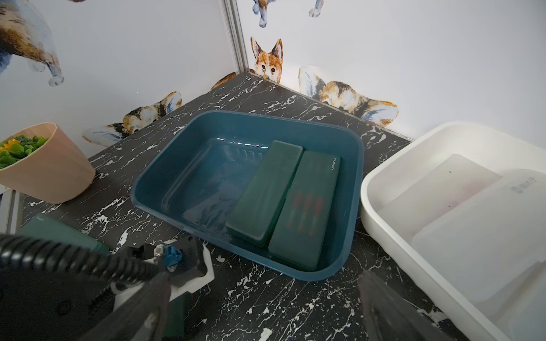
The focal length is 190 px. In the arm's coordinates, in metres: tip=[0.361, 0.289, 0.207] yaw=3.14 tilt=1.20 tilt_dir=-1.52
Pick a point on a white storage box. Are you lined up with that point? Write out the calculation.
White storage box: pixel (424, 155)
Going straight down, the gripper lands at: (287, 327)
Offset right in the picture ≈ 0.230 m
Offset up in the picture ≈ 0.194 m
Picture right, in the arm's axes = (cos(yaw), sin(yaw)) = (cos(3.14), sin(3.14)) = (-1.000, 0.002)
Picture up, in the arm's axes = (-sin(yaw), cos(yaw)) = (-0.002, -1.000)
Move = offset right × picture right + offset up × picture up = 0.230 × (-1.000, 0.002) + 0.194 × (-0.002, -1.000) = (-0.230, -0.194) m
New position = tip + move = (0.361, 0.289) + (-0.230, -0.194) = (0.131, 0.095) m
Length of the move = √((-0.230)² + (-0.194)²) = 0.301 m
Lined up (within 0.02 m)? 0.301 ≥ 0.02, so no
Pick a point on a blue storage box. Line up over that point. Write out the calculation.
Blue storage box: pixel (154, 182)
Going straight down, the gripper lands at: (287, 327)
Offset right in the picture ≈ -0.232 m
Offset up in the picture ≈ 0.200 m
Picture right, in the arm's axes = (cos(yaw), sin(yaw)) = (cos(3.14), sin(3.14)) = (-1.000, 0.002)
Picture up, in the arm's axes = (-sin(yaw), cos(yaw)) = (-0.002, -1.000)
Move = offset right × picture right + offset up × picture up = -0.232 × (-1.000, 0.002) + 0.200 × (-0.002, -1.000) = (0.232, -0.200) m
New position = tip + move = (0.361, 0.289) + (0.232, -0.200) = (0.593, 0.089) m
Length of the move = √(0.232² + (-0.200)²) = 0.306 m
Lined up already (within 0.02 m)? 0.306 ≥ 0.02, so no
